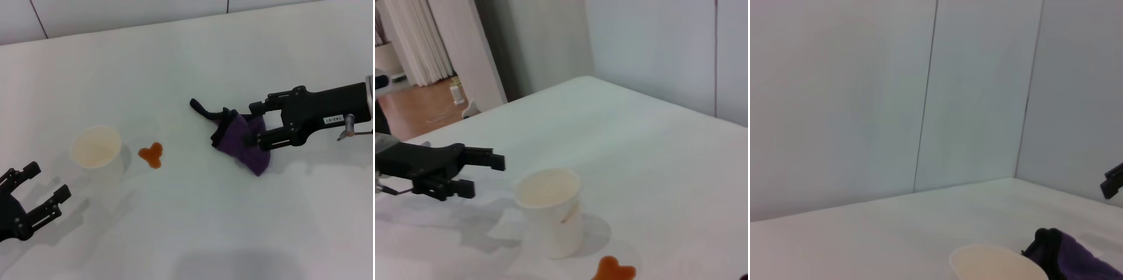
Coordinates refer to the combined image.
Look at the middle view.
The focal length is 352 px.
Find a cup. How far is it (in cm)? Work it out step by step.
Pixel: (550, 210)
Opposite edges: (546, 169), (550, 256)
Size in the image = √((550 − 546)² + (256 − 169)²) = 87 px
Physical size ≈ 9.6 cm
Depth = focal length × physical size ÷ size in the image = 352 × 9.6 ÷ 87 = 38.8 cm
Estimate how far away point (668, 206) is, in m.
0.441
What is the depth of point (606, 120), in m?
0.687
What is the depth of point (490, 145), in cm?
68.5
